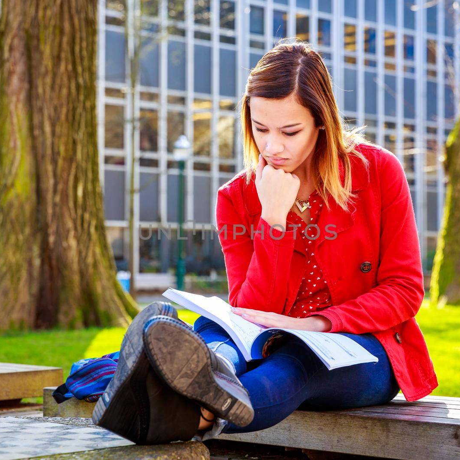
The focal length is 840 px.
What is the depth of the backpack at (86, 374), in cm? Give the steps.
Opposite edges: (56, 402), (119, 351)
Actual size: about 31.0 cm
Size in the image = sqrt((119 - 56)^2 + (402 - 351)^2) = 81 px
Distance from the camera = focal length * actual size / size in the image = 840 * 31.0 / 81 = 321.5 cm
